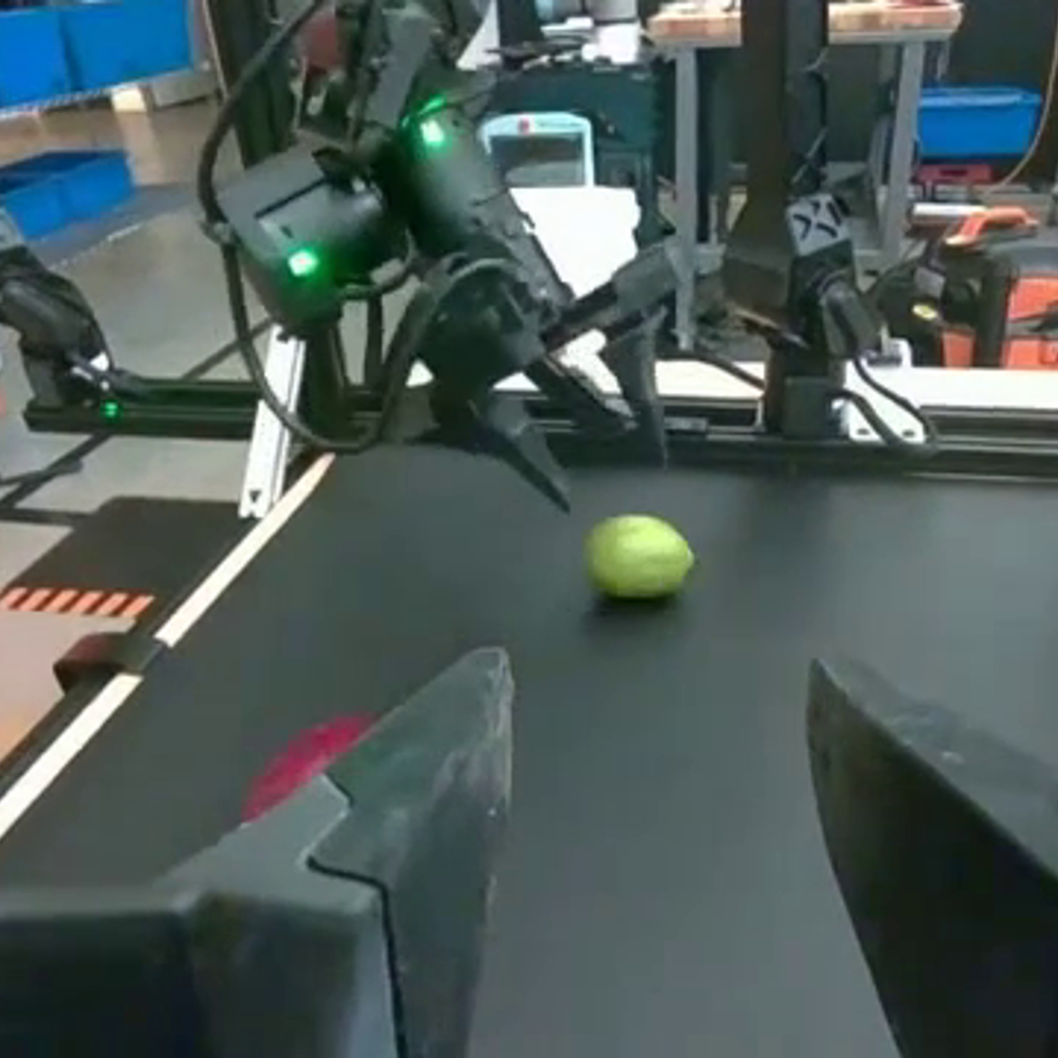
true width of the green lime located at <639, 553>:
5.8cm.
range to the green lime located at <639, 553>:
53.4cm.
